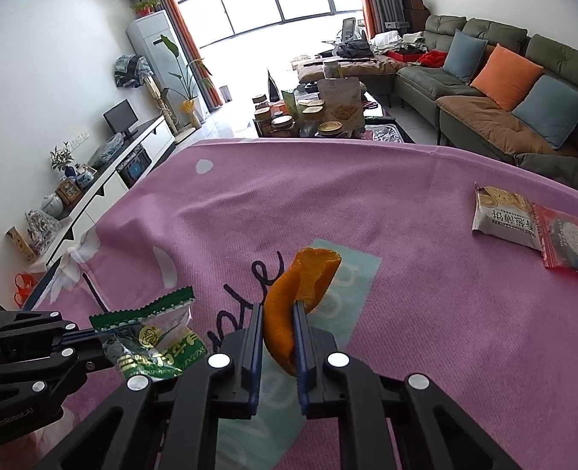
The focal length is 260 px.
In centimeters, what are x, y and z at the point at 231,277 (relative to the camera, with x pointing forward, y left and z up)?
(16.6, 3.7, -2.8)

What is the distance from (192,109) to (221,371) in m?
3.294

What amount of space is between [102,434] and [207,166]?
0.935 ft

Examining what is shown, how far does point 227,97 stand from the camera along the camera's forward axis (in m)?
3.382

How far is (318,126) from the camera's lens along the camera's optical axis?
796mm

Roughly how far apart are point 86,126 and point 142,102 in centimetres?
97.6

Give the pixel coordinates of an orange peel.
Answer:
(299,288)

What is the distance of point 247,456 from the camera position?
8.7cm

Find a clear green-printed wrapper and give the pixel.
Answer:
(154, 344)

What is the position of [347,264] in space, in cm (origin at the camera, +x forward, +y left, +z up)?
(15.2, -3.4, -1.7)

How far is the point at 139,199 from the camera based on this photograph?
10.36 inches

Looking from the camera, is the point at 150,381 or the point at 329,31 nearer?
the point at 150,381

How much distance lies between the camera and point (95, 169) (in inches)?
67.81

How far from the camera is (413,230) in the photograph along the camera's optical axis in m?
0.155

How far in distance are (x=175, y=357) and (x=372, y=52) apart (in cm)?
284.5

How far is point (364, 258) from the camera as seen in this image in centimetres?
15.2

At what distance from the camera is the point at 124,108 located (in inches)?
82.64

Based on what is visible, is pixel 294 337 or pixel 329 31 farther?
pixel 329 31

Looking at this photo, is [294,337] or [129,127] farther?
[129,127]
